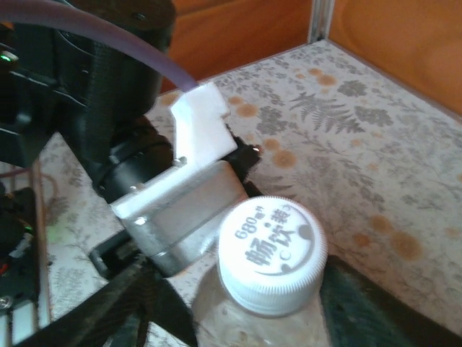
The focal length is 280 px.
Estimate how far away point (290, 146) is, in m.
0.493
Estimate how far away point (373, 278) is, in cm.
34.1
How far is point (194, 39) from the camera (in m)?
0.638
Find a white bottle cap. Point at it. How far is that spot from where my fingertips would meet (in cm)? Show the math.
Where the fingertips would meet: pixel (237, 270), depth ≈ 9.6 cm
White bottle cap: pixel (273, 253), depth ≈ 7.4 cm
Ahead = object depth - fingertip depth = 7.4 - 9.6 = -2.2 cm
Right of the fingertips ≈ 0.9 cm
Down from the fingertips ≈ -1.2 cm
Total distance = sqrt(ahead^2 + right^2 + down^2) = sqrt((-2.2)^2 + 0.9^2 + (-1.2)^2) = 2.7 cm
